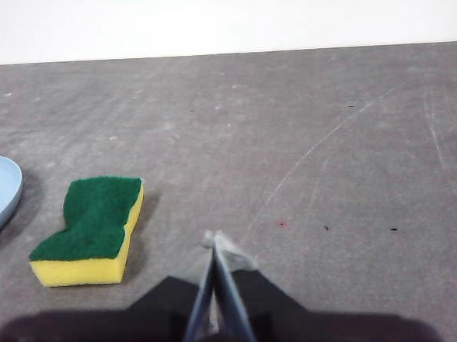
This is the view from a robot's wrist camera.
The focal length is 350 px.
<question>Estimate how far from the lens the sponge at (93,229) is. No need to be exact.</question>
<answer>about 278 mm</answer>
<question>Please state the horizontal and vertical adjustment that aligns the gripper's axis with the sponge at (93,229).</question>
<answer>95 mm to the left / 68 mm down</answer>
